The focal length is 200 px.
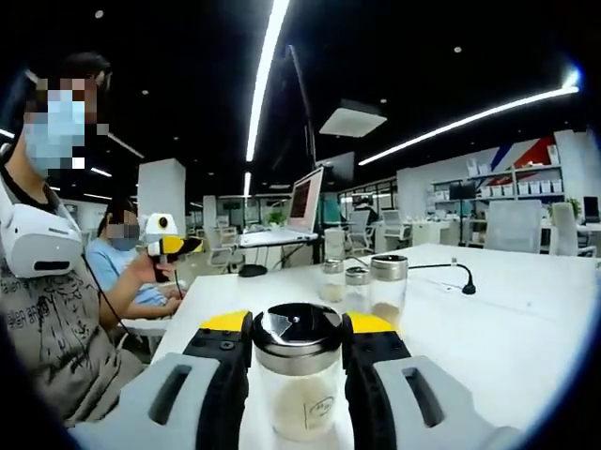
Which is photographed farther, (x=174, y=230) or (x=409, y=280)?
(x=409, y=280)

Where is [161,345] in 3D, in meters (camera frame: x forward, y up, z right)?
(0.210, -0.190, -0.213)

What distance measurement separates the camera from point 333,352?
0.087 metres

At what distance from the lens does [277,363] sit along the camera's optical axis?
8.2 cm

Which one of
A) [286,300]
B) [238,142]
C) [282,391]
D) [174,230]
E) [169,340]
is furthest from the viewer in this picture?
[238,142]

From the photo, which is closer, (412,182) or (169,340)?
(169,340)

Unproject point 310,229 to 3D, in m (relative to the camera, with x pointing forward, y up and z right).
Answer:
(0.694, -0.018, 0.042)

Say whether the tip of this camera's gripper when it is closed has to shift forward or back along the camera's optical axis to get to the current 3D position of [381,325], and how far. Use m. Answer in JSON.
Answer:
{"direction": "back", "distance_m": 0.045}

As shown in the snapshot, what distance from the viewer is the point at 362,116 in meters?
2.720

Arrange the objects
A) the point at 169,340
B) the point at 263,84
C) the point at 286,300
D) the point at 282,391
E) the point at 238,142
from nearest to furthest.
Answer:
the point at 282,391 < the point at 169,340 < the point at 286,300 < the point at 263,84 < the point at 238,142

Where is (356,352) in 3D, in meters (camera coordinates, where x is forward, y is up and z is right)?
(0.063, -0.051, 0.023)

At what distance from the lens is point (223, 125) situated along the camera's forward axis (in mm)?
3156

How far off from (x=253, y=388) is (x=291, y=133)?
2.516 feet

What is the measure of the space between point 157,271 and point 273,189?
5.364m

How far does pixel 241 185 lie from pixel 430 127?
201.45 inches

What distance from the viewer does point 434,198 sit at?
13.738 ft

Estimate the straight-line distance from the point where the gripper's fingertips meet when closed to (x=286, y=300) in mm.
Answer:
328

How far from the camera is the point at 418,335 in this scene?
0.226 metres

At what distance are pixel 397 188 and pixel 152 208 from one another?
21.185 feet

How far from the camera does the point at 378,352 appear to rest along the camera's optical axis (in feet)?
0.199

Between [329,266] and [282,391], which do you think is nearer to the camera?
[282,391]

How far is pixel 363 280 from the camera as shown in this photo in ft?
1.024

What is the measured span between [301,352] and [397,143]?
15.455 ft

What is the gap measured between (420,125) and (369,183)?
8.912 feet

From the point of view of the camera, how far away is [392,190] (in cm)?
523.1

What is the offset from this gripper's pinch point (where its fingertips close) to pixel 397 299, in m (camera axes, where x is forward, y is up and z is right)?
(0.105, -0.048, 0.124)

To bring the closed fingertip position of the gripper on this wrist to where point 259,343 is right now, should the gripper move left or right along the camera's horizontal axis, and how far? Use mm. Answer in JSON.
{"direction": "left", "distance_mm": 31}
